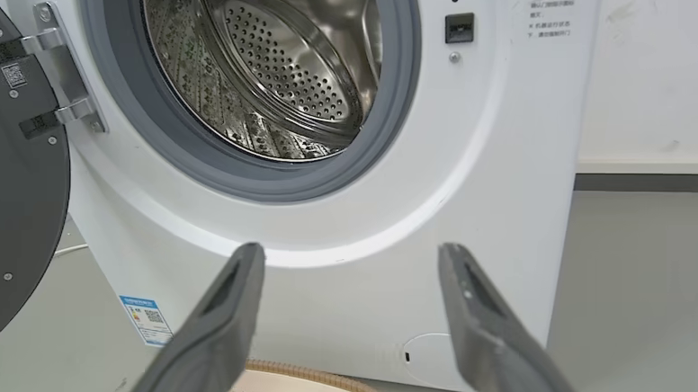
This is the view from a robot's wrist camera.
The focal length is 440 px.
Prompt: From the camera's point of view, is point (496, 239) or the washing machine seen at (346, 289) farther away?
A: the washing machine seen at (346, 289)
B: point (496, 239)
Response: A

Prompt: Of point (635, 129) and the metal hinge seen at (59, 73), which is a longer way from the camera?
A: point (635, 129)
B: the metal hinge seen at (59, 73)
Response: A

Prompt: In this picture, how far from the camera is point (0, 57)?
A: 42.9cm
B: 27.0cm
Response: A

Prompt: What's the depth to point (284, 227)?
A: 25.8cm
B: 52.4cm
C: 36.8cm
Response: B

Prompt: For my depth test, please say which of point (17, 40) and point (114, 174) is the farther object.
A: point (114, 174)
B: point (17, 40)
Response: A

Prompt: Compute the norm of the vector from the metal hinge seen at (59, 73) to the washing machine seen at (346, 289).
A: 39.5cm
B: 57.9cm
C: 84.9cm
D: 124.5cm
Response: A

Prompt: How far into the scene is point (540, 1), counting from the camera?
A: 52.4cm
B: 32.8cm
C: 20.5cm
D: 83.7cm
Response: B

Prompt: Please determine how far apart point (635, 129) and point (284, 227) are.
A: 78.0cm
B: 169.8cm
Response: A

